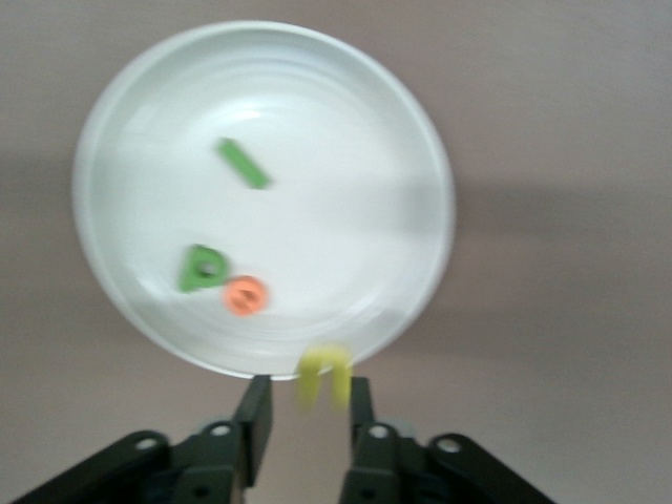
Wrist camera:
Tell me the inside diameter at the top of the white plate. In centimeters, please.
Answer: Roughly 19 cm.
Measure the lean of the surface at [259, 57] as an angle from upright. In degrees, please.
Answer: Roughly 56 deg.
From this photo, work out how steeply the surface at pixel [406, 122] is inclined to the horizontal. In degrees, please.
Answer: Roughly 41 deg.
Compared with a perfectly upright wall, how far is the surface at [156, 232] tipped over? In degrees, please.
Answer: Roughly 78 deg.
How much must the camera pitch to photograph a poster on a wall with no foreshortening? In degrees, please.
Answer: Roughly 70 deg.
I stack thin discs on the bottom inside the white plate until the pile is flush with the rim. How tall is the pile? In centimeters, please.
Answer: Roughly 2 cm.
